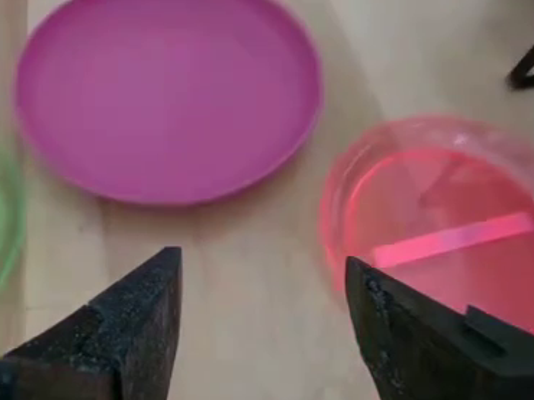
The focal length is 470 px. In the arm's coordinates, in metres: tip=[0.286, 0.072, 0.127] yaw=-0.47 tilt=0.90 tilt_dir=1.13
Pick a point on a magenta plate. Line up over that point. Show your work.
Magenta plate: at (170, 87)
Going straight down, the gripper lands at: (243, 365)
Gap right in the picture ≈ -0.043 m
Gap up in the picture ≈ 0.173 m
Picture right, in the arm's axes = (cos(yaw), sin(yaw)) = (cos(-0.47), sin(-0.47)) = (0.892, -0.453)
Picture up, in the arm's axes = (-sin(yaw), cos(yaw)) = (0.453, 0.892)
Move = gap right × picture right + gap up × picture up = -0.043 × (0.892, -0.453) + 0.173 × (0.453, 0.892) = (0.040, 0.174) m
Goal = tip + move = (0.286, 0.072) + (0.040, 0.174) = (0.326, 0.246) m
Distance to move = √(0.040² + 0.174²) = 0.179 m
Lined up before moving (within 0.02 m)? 0.179 ≥ 0.02, so no
